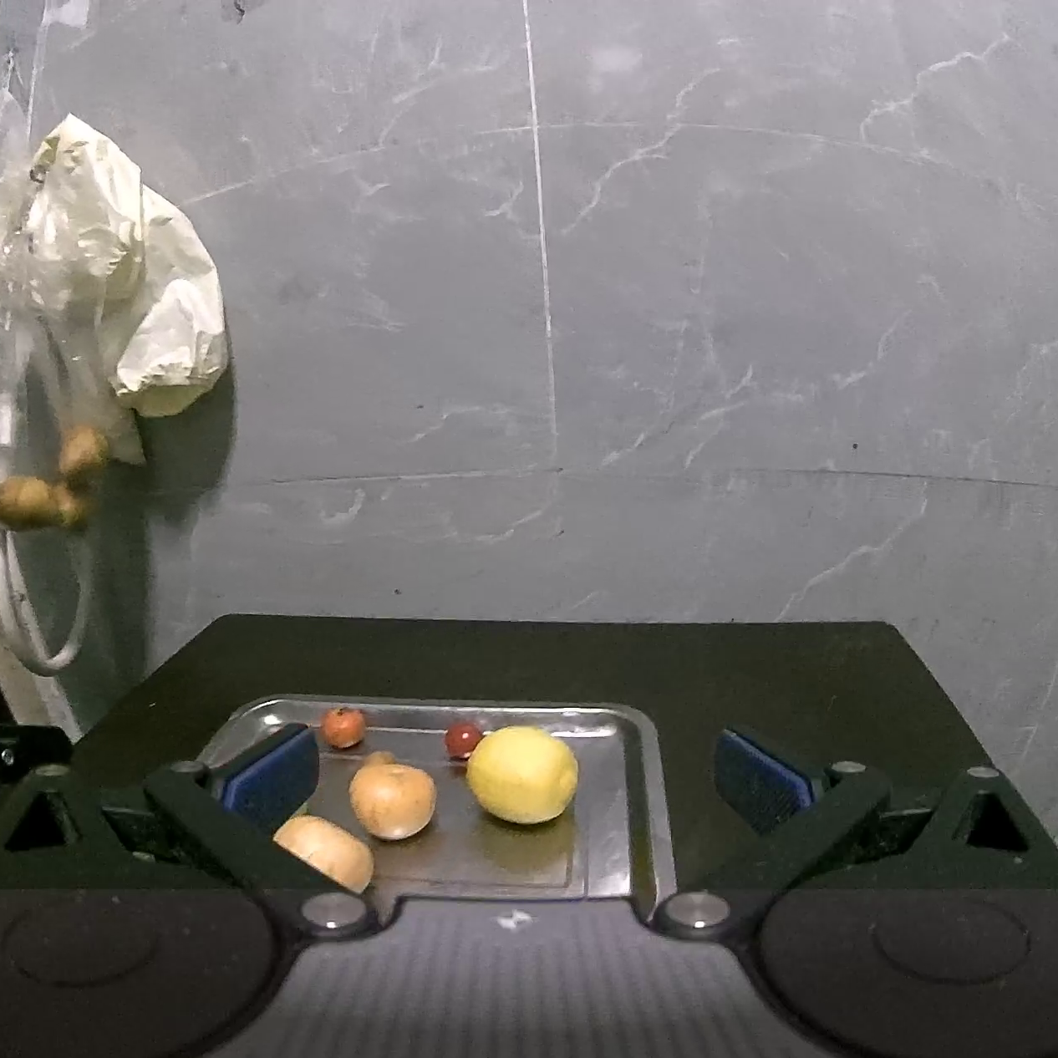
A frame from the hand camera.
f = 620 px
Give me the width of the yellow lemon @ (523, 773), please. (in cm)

5.8 cm.

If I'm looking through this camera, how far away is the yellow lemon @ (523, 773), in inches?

11.9 in.

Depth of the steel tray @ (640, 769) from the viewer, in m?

0.341 m.

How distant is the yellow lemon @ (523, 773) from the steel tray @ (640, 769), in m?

0.079 m.

